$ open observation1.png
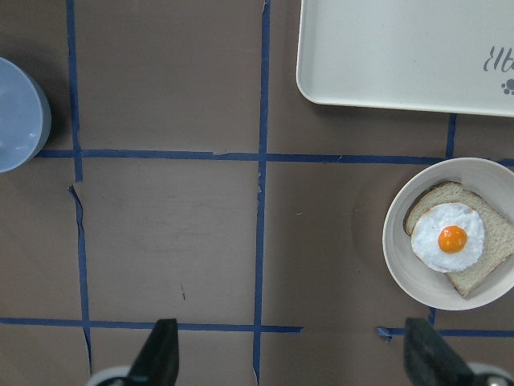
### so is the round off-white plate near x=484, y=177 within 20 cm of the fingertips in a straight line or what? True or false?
false

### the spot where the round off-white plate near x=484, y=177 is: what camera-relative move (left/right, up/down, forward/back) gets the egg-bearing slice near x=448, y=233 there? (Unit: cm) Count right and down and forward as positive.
5.0, -7.0, 0.8

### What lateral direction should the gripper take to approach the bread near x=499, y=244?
right

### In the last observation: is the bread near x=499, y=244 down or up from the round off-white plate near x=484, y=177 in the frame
down

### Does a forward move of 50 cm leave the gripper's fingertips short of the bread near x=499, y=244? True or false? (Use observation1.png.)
false

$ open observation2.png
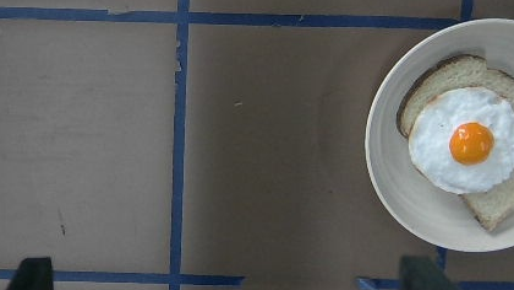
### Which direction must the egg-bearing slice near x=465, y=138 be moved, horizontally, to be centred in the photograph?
left

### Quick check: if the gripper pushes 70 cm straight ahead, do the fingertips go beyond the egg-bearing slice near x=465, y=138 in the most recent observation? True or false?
true

